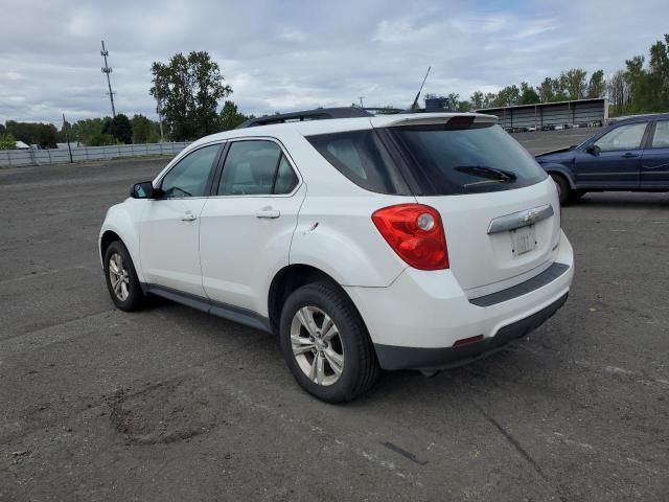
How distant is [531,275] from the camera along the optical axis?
11.5 feet

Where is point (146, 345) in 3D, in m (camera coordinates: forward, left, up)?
(4.71, 1.54, -0.78)

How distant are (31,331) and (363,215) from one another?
3.67m

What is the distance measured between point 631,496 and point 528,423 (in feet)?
2.33

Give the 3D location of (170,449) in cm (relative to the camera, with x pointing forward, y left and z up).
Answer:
(312, 89, -108)

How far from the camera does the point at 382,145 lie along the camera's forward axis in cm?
324

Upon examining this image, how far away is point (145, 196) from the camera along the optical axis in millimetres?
4926

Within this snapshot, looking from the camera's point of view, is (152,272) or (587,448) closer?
(587,448)

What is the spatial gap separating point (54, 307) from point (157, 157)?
49585 mm

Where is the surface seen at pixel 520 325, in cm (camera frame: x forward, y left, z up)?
(325, -105, -42)

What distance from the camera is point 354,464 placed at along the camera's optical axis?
290 cm

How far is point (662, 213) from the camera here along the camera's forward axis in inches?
376

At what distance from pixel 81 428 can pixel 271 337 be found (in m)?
1.73

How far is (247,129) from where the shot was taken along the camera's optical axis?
4301 millimetres

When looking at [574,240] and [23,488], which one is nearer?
[23,488]

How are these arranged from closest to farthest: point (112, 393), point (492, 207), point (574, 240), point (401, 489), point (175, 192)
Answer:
1. point (401, 489)
2. point (492, 207)
3. point (112, 393)
4. point (175, 192)
5. point (574, 240)

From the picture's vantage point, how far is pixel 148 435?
10.7ft

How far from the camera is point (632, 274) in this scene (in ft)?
19.9

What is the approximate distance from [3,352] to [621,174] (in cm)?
958

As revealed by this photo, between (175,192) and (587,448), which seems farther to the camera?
(175,192)

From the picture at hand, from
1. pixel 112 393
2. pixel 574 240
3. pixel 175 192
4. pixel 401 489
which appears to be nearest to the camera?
pixel 401 489

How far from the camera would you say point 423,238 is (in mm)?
2980

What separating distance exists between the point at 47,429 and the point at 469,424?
2.47 m
